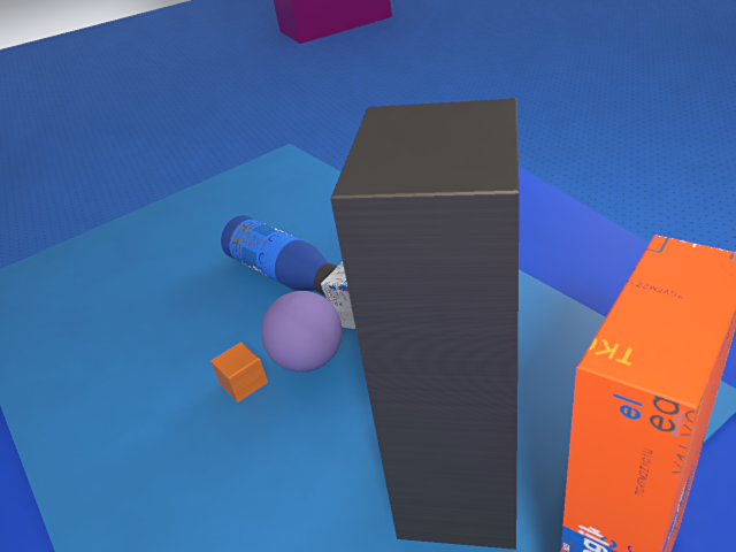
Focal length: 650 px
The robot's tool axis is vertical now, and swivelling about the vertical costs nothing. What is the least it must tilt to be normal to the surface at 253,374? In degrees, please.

90 degrees

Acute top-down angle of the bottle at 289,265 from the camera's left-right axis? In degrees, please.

42 degrees

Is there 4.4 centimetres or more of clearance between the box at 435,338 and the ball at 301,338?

yes

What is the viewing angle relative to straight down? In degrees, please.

53 degrees

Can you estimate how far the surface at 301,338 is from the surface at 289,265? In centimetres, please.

12.0 centimetres

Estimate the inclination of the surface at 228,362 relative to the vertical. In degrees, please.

90 degrees

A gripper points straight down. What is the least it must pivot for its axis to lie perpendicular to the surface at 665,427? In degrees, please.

90 degrees

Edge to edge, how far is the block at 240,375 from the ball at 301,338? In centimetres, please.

0.7 centimetres

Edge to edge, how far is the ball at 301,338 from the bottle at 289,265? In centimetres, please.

3.1 centimetres

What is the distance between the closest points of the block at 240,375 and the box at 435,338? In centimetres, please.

13.3 centimetres

